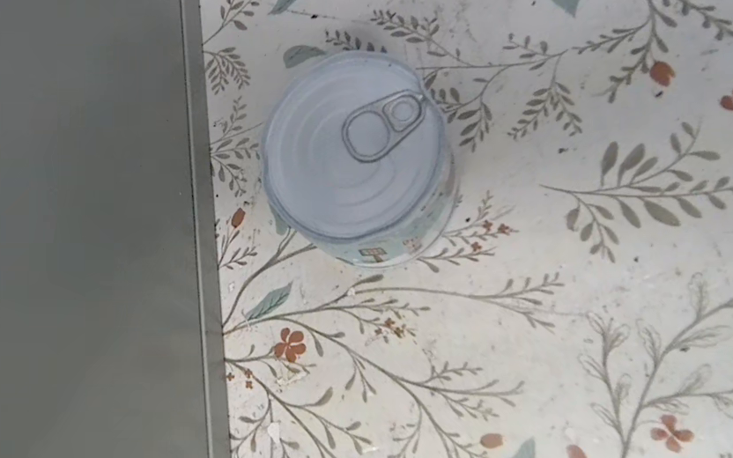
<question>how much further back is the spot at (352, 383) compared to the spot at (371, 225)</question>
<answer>approx. 4.8cm</answer>
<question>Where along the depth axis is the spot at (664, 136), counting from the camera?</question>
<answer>approx. 28.1cm</answer>
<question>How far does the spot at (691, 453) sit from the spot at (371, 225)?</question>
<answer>approx. 14.2cm</answer>
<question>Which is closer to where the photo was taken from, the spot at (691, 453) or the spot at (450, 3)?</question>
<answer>the spot at (691, 453)</answer>
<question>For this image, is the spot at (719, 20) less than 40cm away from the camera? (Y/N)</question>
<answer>Y</answer>
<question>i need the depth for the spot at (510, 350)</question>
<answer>approx. 27.4cm</answer>
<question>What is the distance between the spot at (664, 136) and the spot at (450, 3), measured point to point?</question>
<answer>approx. 10.9cm</answer>
